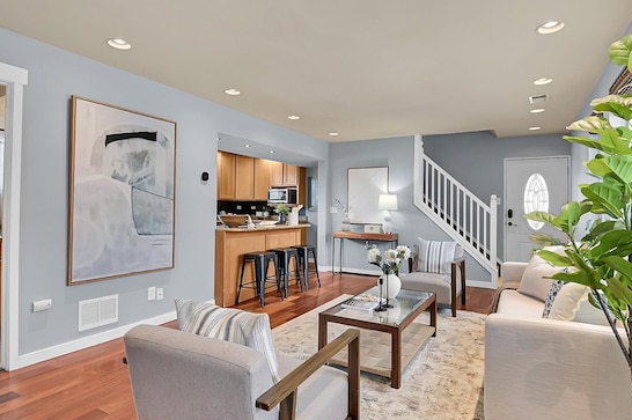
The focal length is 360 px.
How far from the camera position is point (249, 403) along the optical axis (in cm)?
113

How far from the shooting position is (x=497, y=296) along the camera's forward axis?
333 cm

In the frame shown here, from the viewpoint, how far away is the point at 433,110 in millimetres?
4566

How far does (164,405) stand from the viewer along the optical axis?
132 cm

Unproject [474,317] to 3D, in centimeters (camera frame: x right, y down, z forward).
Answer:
(175, 119, 401)

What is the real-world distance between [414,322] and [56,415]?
299 cm

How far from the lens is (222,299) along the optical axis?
451 centimetres

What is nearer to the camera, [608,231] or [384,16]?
[608,231]

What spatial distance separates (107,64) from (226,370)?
3.13 m

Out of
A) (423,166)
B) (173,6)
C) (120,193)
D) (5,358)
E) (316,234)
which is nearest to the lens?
(173,6)

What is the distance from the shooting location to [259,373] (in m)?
1.14

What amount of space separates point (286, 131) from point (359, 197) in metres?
1.94

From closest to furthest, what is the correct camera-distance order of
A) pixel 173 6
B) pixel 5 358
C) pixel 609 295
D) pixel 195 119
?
pixel 609 295 < pixel 173 6 < pixel 5 358 < pixel 195 119

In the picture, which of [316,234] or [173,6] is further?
[316,234]

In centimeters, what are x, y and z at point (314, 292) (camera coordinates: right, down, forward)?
(-3, 121, 530)

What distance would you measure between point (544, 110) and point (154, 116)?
4.59 meters

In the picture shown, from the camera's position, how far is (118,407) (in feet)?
7.16

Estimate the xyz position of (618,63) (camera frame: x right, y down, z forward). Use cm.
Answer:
(109, -53, 131)

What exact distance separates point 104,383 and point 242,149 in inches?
153

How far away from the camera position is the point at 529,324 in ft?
5.58

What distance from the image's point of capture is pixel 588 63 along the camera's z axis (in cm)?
307

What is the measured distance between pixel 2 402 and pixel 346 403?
2152 millimetres

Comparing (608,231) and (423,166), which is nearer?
(608,231)
